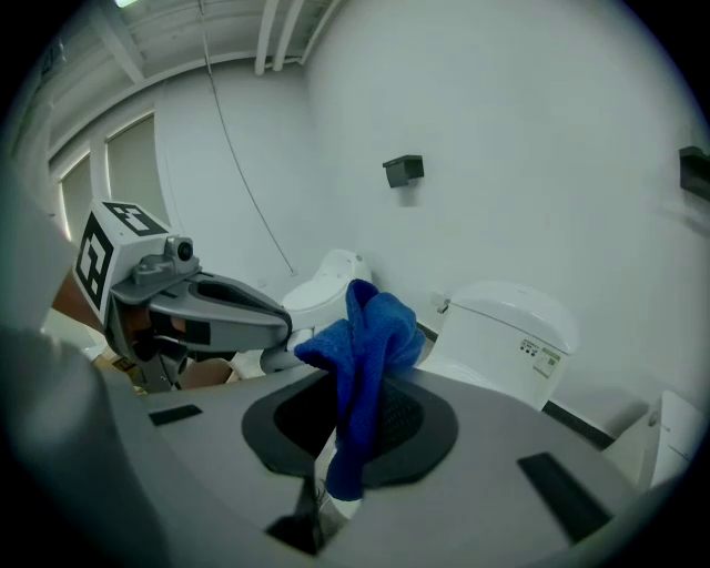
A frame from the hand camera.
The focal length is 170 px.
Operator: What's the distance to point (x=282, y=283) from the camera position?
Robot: Roughly 1.62 meters
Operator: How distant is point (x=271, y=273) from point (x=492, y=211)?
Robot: Roughly 1.71 meters
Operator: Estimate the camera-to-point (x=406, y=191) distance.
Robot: Roughly 0.79 meters
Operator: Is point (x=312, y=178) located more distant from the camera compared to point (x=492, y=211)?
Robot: Yes
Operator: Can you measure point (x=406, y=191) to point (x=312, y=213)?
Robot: Roughly 1.02 meters
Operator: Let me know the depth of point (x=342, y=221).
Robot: Roughly 1.46 meters
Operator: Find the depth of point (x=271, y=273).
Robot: Roughly 1.54 meters
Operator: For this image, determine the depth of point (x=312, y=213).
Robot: Roughly 1.51 meters
